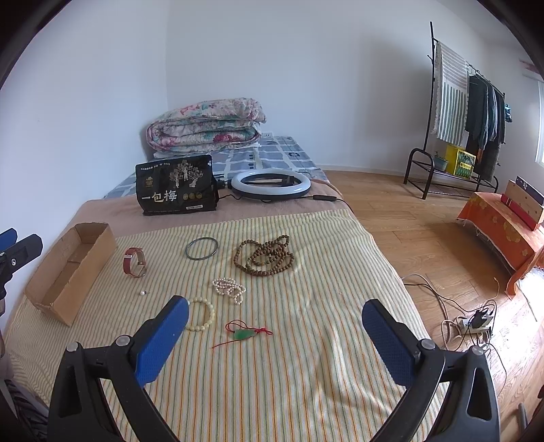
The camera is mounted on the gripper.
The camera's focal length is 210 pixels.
* **front-most of the spot at [210, 268], the spot at [251, 196]:** spot at [210, 268]
* **camera-to-black snack bag at [175, 190] distance (millimetres):** 511
* **the spot at [418, 190] z-depth (millimetres):** 1537
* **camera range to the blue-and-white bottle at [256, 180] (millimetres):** Not found.
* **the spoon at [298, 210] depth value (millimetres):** No spoon visible.
* **the spot at [228, 129] distance from the striped cloth at [306, 374] (millimetres):** 1250
